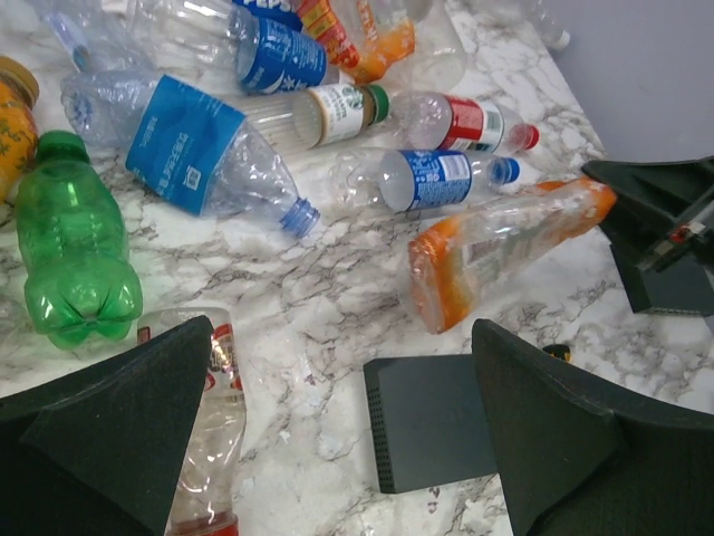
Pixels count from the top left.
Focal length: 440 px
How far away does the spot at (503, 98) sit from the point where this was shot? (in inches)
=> Around 24.6 in.
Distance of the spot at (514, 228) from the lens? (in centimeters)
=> Approximately 29.3 cm.
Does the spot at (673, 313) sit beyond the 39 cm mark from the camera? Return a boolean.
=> True
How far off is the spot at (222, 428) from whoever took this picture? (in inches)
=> Close to 10.5 in.
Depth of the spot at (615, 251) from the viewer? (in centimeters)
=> The spot at (615, 251) sits about 58.0 cm away.
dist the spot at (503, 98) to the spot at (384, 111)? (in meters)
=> It comes to 0.266 m.
